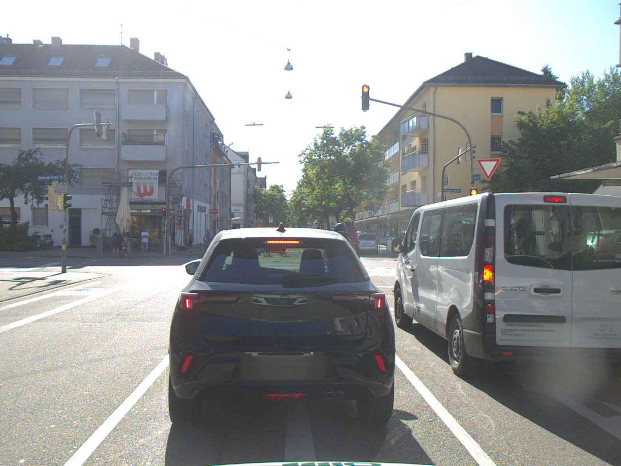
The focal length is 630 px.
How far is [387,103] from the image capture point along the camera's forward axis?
2260cm

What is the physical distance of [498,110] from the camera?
165ft

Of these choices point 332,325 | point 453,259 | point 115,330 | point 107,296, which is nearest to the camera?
point 332,325

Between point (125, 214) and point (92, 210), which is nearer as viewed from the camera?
point (125, 214)

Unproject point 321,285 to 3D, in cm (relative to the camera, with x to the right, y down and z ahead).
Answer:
(8, 36, 458)

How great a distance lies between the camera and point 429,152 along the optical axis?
4757cm

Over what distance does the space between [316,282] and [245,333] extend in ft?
2.13

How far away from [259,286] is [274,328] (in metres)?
0.32

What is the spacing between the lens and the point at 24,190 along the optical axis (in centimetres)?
4052

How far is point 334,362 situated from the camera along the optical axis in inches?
177

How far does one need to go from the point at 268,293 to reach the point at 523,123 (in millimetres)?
40060

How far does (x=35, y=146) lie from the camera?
152ft

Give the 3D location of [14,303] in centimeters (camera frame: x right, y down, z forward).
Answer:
(-656, 148, 1376)

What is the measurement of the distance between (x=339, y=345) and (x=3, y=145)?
4821 cm

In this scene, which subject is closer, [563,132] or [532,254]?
[532,254]

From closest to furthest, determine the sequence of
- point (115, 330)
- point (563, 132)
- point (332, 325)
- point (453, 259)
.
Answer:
point (332, 325) < point (453, 259) < point (115, 330) < point (563, 132)

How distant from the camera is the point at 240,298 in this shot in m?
4.54

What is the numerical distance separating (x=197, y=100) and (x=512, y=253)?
48.9 metres

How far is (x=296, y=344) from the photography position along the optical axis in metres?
4.45

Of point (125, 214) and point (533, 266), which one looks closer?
point (533, 266)

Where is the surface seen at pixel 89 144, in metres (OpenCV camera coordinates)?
(-16.54, -6.33, 46.51)

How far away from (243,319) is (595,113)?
44163 mm

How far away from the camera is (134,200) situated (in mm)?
45071
